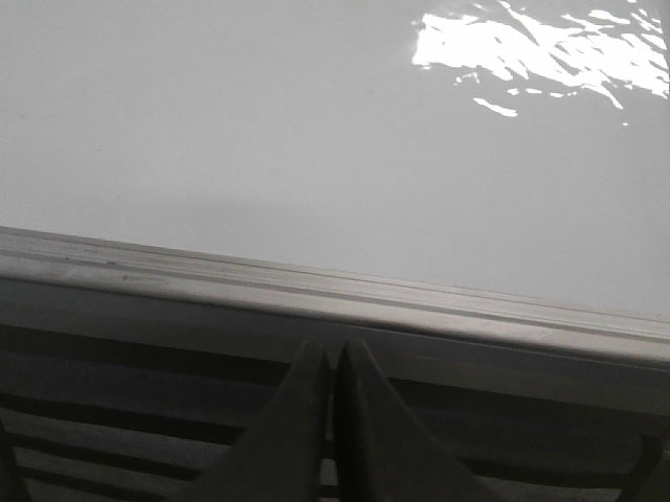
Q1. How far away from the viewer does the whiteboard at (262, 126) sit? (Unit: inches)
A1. It's roughly 8.1 in from the lens.

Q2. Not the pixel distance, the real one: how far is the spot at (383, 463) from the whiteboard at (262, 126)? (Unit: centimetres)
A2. Around 15.8 cm, point to point.

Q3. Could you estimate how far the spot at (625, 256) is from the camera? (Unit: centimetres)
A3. Maybe 20.4 cm.

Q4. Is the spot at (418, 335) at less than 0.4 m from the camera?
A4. Yes

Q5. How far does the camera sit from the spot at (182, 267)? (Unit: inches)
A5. Depth: 7.9 in.

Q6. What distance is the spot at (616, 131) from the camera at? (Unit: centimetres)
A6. About 20.8 cm.

